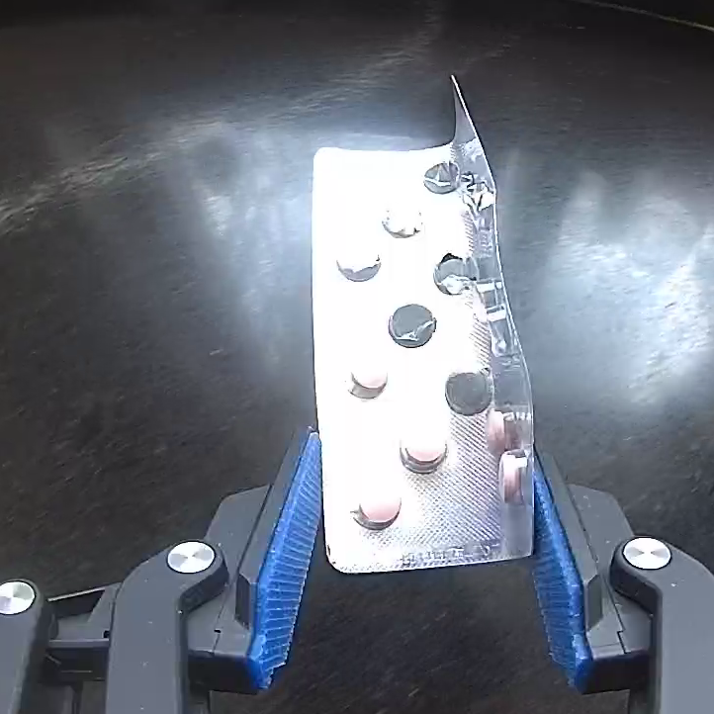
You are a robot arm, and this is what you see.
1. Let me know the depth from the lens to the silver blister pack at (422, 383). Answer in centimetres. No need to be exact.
12 centimetres
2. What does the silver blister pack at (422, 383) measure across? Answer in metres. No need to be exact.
0.04 metres
